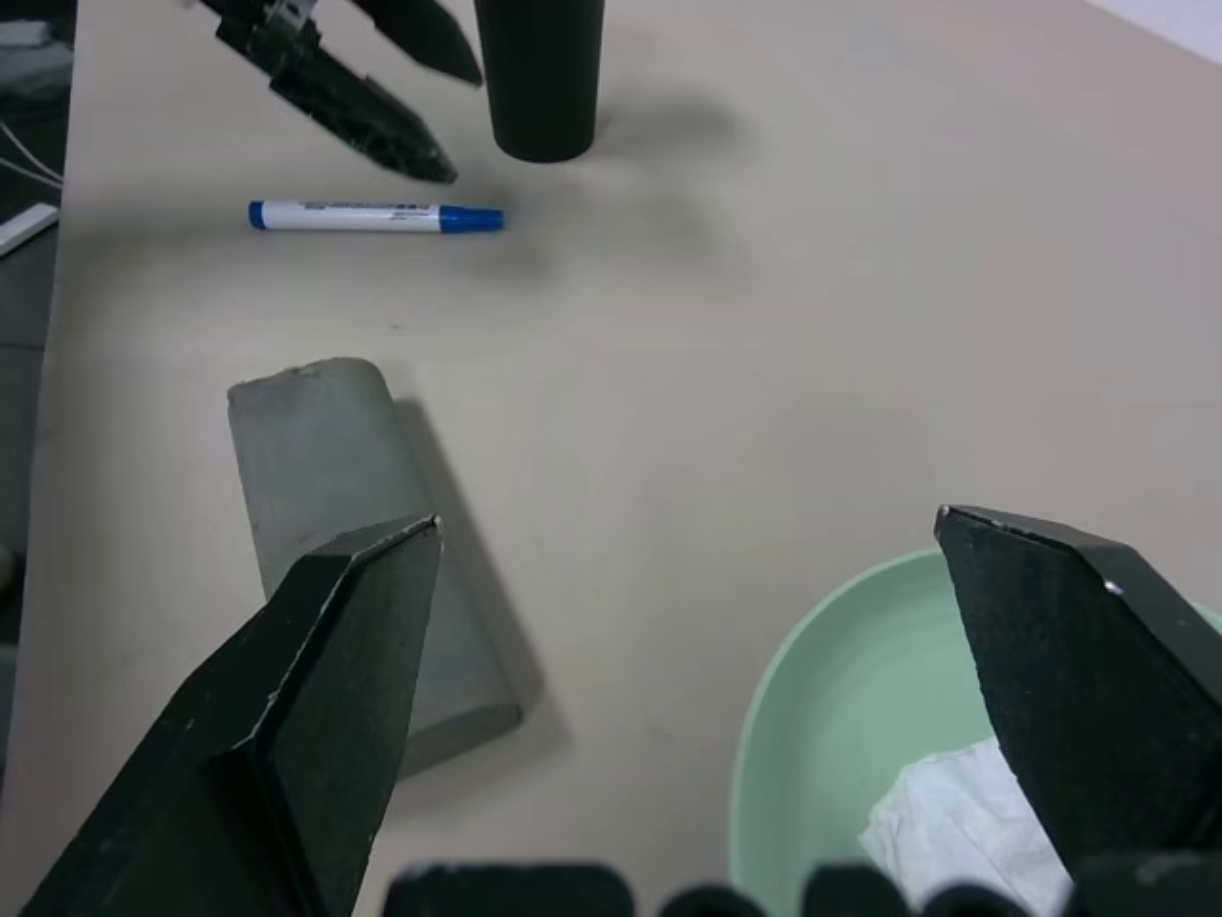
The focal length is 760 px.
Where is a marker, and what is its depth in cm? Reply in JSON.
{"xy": [270, 214], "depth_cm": 35.5}
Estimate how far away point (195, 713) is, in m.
0.06
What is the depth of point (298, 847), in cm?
6.3
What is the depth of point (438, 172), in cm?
33.7
